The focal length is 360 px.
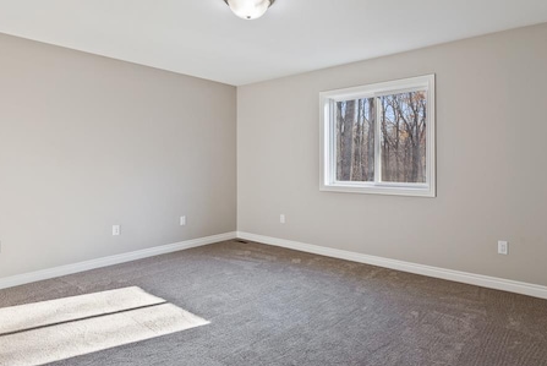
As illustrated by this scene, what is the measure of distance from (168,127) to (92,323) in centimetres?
275

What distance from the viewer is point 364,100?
451cm

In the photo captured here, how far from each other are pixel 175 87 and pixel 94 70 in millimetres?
1046

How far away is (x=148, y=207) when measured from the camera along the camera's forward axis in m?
4.81

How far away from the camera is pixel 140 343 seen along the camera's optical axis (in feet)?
8.38

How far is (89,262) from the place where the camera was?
4.27 m

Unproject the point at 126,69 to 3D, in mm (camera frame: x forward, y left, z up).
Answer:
(4505, 1803, 1411)

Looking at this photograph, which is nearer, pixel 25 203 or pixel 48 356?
pixel 48 356

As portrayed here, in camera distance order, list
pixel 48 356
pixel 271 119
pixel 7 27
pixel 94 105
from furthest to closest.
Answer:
pixel 271 119, pixel 94 105, pixel 7 27, pixel 48 356

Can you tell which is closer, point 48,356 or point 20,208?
point 48,356

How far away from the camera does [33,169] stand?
3832 mm

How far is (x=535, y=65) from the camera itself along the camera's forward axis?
308 centimetres

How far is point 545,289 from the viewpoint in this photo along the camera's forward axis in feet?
10.3

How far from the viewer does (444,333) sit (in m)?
2.56

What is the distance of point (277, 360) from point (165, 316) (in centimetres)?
110

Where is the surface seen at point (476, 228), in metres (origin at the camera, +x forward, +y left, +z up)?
(3.52, -2.00, -0.44)

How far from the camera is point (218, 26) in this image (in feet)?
10.8

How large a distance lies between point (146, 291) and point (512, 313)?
124 inches

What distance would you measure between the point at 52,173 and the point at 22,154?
322 millimetres

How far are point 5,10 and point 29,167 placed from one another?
1.50m

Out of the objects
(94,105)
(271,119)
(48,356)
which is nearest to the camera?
(48,356)

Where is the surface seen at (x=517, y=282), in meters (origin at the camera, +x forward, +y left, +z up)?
(3.30, -2.24, -0.90)

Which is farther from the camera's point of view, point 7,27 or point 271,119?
point 271,119
